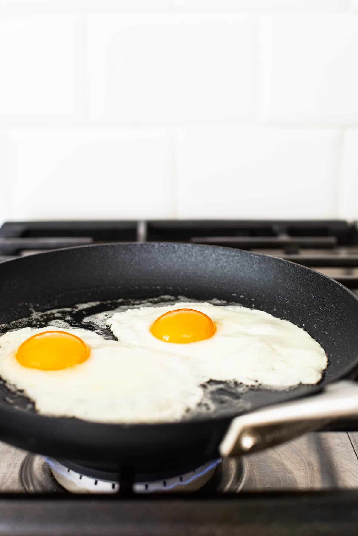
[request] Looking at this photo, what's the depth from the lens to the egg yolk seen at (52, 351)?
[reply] Its depth is about 41.8 centimeters.
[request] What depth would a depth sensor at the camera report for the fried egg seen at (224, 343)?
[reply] Its depth is about 45.4 centimeters.
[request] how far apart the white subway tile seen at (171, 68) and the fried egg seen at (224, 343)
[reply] Close to 28.8 centimeters.
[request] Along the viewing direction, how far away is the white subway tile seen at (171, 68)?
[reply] 64.6 centimeters.
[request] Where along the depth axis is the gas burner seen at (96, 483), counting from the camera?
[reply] About 38.5 centimeters from the camera.
